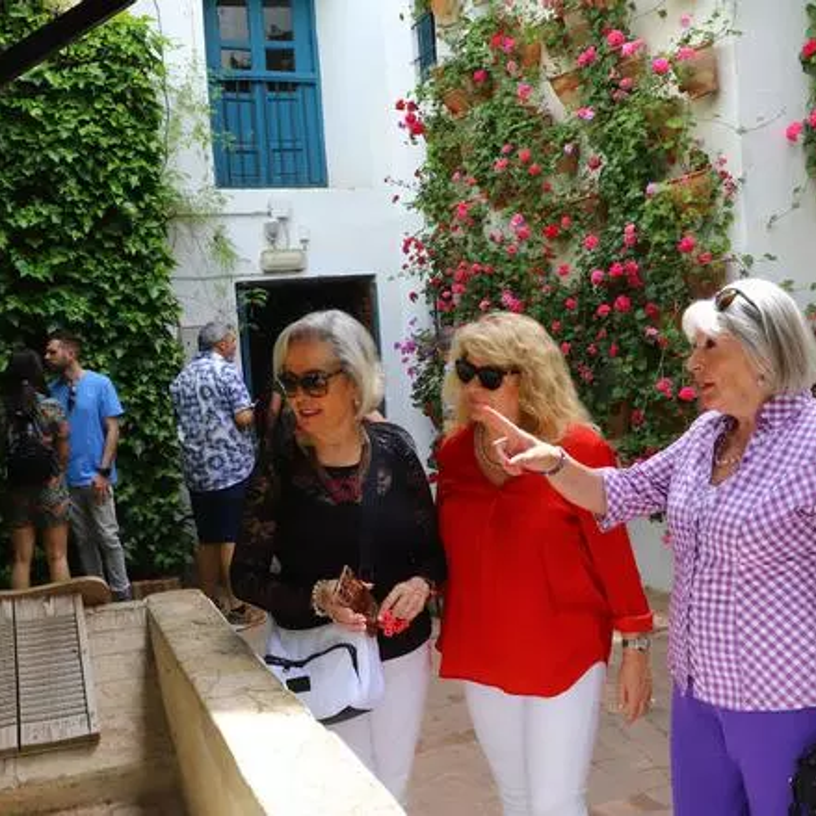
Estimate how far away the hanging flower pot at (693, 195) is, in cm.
521.1
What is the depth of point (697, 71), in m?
5.17
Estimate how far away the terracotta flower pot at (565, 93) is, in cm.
603.9
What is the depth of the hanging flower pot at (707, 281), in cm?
526.6
